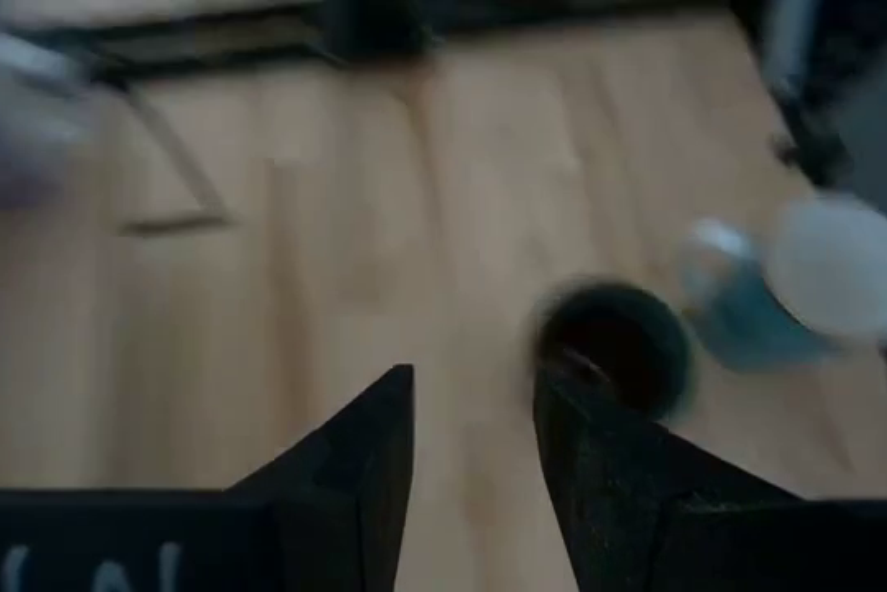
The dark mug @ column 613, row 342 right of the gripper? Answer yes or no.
Yes
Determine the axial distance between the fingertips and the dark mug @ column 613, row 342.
242 mm
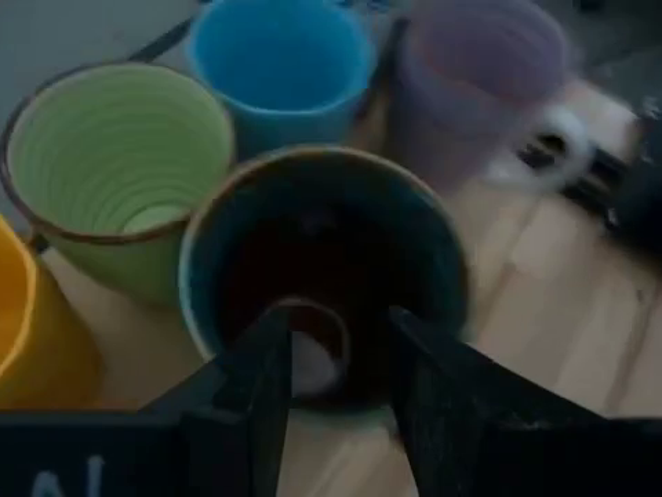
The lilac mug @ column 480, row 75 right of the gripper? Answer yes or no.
Yes
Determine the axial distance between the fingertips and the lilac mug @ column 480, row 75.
157 mm
